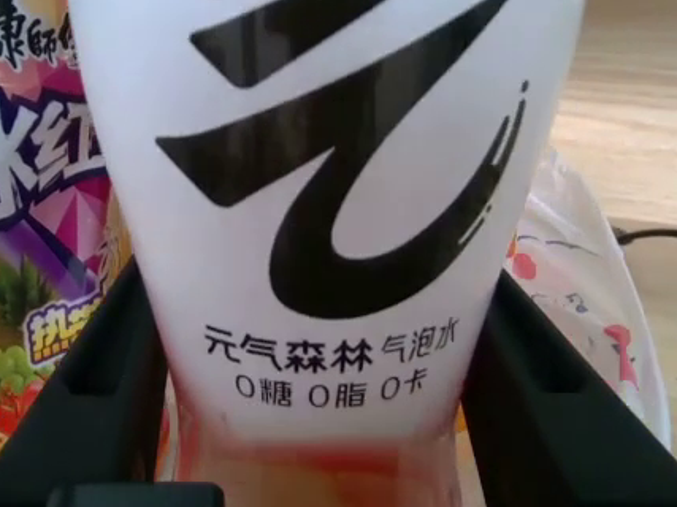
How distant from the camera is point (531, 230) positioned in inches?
8.08

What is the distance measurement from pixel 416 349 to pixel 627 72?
0.39 meters

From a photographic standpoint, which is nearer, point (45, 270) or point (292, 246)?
point (292, 246)

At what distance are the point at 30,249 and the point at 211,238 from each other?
0.244 feet

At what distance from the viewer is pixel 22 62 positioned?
0.317ft

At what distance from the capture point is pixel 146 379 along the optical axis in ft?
0.27

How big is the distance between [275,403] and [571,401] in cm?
4.4

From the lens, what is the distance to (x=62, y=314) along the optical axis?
0.12m

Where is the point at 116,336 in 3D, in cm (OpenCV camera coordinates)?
(-3.9, 1.5, 8.7)

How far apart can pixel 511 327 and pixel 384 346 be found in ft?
0.12

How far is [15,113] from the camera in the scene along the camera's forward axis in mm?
98

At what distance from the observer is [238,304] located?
0.07 metres

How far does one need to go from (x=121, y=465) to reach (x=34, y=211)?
0.231 ft

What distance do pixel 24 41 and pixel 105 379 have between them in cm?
6.9

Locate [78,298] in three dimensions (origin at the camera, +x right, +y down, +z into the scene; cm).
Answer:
(-6.5, 1.1, 12.2)

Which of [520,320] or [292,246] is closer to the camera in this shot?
[292,246]

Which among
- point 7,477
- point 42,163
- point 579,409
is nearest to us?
point 7,477

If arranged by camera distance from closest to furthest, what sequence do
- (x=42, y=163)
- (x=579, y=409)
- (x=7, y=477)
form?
(x=7, y=477) < (x=579, y=409) < (x=42, y=163)

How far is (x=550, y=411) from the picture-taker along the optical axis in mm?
80

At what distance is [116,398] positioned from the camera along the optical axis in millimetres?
74

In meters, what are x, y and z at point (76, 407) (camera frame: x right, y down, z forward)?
(-0.039, 0.023, 0.072)

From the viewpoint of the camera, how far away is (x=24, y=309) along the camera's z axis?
116 mm

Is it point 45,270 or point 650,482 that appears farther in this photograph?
point 45,270
